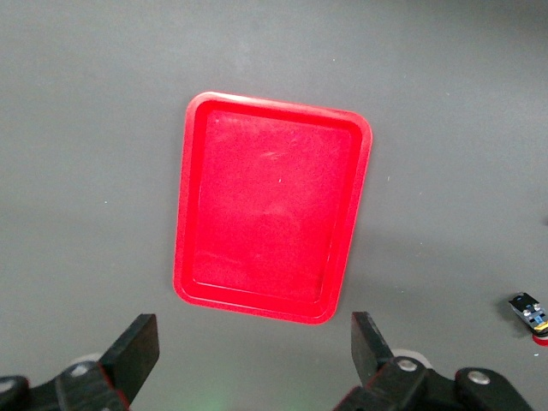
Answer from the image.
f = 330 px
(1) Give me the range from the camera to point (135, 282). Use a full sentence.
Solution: The distance between the lens and point (135, 282) is 57.0 centimetres.
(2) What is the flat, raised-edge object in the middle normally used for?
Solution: It is normally used for holding or carrying things.
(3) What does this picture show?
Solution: A red rectangular tray lies on a plain grey surface, with black gripper fingers at the bottom edge and a small dark object with yellow, blue and red parts at the right.
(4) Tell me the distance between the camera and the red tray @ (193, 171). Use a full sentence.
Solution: Seen from the camera, the red tray @ (193, 171) lies at a depth of 50.0 centimetres.
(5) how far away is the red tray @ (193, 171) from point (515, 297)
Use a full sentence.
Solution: In the real scene, point (515, 297) and the red tray @ (193, 171) are separated by 54.5 centimetres, point to point.
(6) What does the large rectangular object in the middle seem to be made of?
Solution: It seems to be made of plastic.
